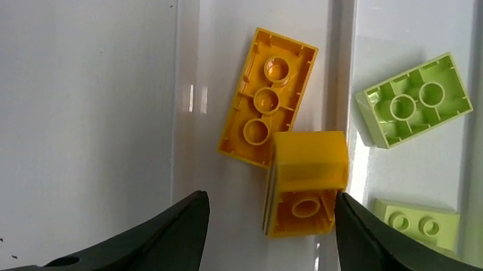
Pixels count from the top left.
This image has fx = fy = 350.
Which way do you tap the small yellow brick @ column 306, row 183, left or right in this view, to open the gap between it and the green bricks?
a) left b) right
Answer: a
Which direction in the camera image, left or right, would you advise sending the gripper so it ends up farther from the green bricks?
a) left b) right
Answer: a
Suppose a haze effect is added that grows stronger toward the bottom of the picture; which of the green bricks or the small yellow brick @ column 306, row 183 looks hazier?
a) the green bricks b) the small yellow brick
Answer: b
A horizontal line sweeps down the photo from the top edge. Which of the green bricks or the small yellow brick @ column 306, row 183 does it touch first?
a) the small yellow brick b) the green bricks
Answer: b
